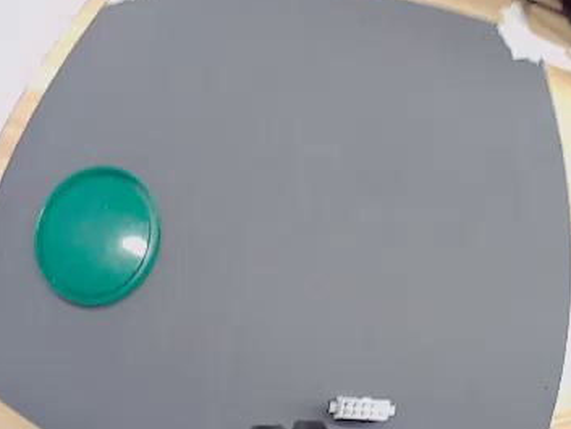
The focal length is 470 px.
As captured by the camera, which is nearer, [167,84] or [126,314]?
[126,314]

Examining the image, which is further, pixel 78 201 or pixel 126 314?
pixel 78 201

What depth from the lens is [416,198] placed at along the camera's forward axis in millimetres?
251

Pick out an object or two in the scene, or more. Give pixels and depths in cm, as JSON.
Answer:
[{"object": "lid", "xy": [97, 237], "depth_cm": 24.3}, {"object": "terminal", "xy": [359, 407], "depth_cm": 18.4}]

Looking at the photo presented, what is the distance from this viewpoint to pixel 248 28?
315 mm

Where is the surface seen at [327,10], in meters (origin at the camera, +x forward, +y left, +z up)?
(0.324, -0.033, 0.156)

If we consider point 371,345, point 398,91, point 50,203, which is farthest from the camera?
point 398,91

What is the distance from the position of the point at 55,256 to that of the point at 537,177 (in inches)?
12.02

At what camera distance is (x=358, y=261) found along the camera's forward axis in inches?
9.31

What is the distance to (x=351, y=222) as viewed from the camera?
246 millimetres

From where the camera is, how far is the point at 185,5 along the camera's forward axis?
333mm

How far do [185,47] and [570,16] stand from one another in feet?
1.25

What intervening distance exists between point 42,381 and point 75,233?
98 mm

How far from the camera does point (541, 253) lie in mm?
232

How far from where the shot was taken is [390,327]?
22.1cm

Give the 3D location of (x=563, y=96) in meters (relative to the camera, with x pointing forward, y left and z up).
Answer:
(0.286, -0.225, 0.090)

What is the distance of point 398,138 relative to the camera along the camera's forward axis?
26.9cm

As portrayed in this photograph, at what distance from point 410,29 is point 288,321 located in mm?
231
